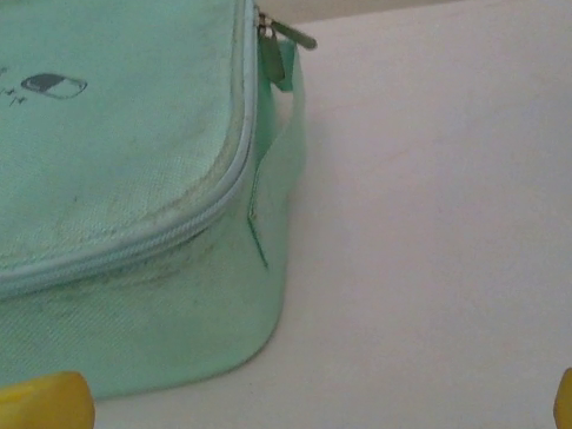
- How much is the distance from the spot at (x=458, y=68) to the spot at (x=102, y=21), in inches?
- 9.2 in
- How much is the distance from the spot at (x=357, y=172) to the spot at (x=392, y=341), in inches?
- 4.3 in
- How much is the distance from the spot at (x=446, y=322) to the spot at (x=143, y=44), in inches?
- 7.9 in
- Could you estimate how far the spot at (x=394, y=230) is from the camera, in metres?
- 0.236 m
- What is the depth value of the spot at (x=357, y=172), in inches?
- 10.7 in
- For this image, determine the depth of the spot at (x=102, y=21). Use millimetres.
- 272 mm
